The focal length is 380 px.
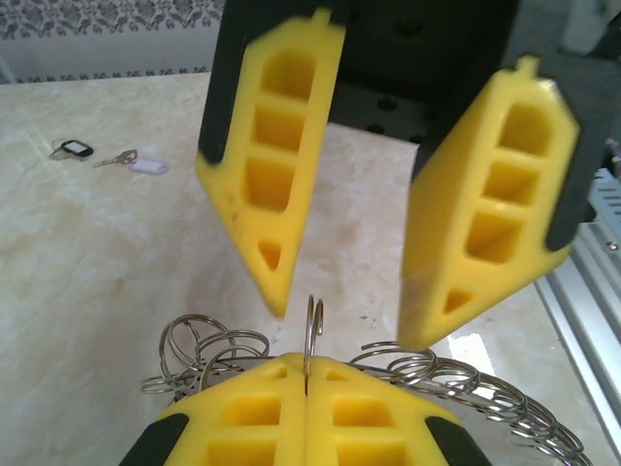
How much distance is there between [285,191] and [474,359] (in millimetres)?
254

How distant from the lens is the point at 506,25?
0.082 metres

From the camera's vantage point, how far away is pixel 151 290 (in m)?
0.334

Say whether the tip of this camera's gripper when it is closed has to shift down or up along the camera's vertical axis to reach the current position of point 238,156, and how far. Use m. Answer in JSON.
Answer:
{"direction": "up", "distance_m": 0.051}

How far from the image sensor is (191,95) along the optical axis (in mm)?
543

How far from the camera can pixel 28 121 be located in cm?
52.4

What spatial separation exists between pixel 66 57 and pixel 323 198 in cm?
56.0

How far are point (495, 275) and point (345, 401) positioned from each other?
1.59 inches

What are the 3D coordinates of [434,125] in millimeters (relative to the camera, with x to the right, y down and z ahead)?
(42, -36, 123)

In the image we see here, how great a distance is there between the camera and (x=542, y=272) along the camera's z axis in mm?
80

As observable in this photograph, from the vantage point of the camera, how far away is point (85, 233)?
0.382 meters

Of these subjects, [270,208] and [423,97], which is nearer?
[270,208]

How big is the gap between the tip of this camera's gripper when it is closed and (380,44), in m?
0.089

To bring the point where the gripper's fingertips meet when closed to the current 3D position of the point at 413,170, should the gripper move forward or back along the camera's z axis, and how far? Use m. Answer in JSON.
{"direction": "forward", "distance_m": 0.040}

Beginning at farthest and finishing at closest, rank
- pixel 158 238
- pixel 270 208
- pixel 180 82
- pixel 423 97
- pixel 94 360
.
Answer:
pixel 180 82, pixel 158 238, pixel 94 360, pixel 423 97, pixel 270 208

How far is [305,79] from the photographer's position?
0.084 m

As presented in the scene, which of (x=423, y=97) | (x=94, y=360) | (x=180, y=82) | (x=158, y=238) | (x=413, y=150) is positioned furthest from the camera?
(x=180, y=82)

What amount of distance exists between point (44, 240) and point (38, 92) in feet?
1.079

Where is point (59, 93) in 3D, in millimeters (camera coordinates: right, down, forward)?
(-369, -215, 571)

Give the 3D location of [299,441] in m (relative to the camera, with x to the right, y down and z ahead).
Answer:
(-0.001, 0.031, 0.057)

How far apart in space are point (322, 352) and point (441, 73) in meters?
0.227

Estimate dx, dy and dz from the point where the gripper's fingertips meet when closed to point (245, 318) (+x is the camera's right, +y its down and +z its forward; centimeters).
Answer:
(-4.8, 3.3, 21.7)

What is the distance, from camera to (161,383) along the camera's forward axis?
275mm

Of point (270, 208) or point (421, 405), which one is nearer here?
point (421, 405)

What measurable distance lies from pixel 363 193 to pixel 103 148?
1.077ft

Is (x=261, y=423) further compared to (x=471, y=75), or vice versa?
(x=471, y=75)

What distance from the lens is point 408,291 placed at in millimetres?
99
